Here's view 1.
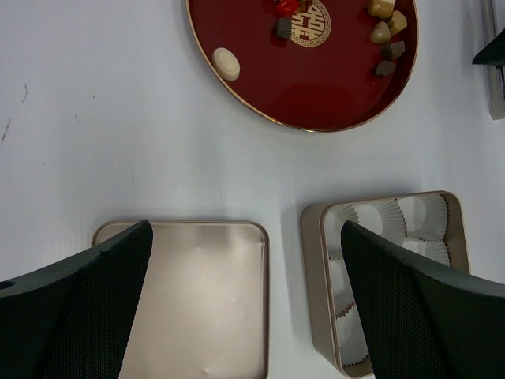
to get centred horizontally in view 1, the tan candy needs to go left.
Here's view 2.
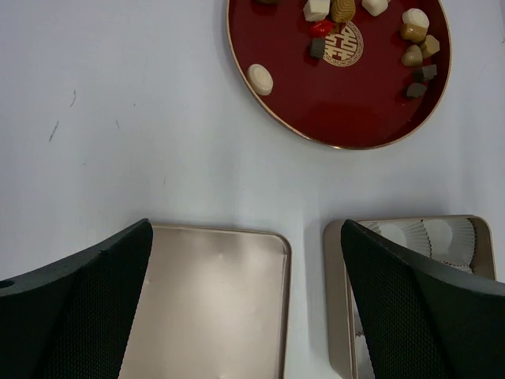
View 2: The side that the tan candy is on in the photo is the right.
